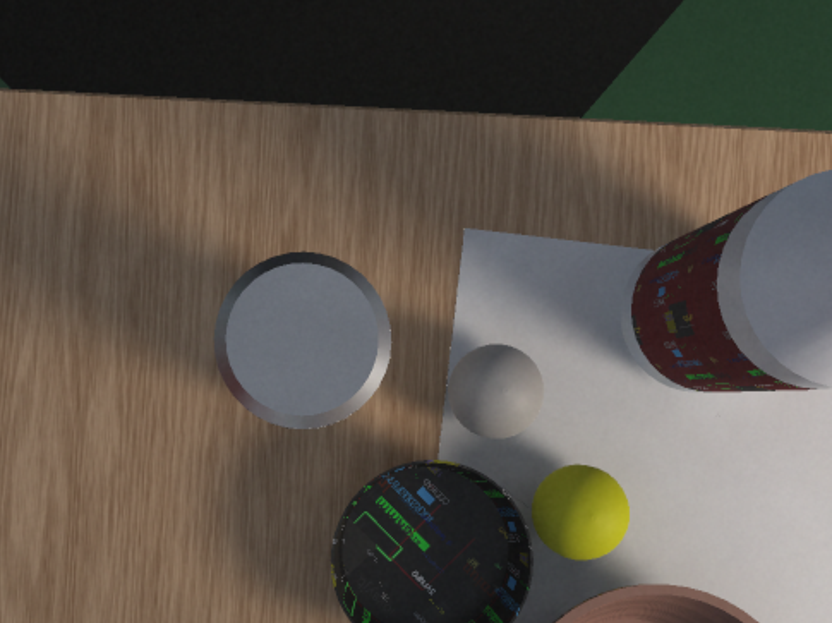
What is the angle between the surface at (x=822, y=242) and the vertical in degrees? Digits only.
33
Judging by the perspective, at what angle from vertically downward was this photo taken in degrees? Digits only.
8
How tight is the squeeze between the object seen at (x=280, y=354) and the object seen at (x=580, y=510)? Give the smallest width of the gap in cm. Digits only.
8.3
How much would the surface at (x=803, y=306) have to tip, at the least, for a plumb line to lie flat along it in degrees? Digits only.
33
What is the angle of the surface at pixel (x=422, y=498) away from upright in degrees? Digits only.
90
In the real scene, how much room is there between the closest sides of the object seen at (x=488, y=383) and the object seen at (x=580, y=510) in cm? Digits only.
2.2
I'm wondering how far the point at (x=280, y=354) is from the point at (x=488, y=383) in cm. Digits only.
12.2
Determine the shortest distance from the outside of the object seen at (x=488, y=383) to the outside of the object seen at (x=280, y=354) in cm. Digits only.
3.2
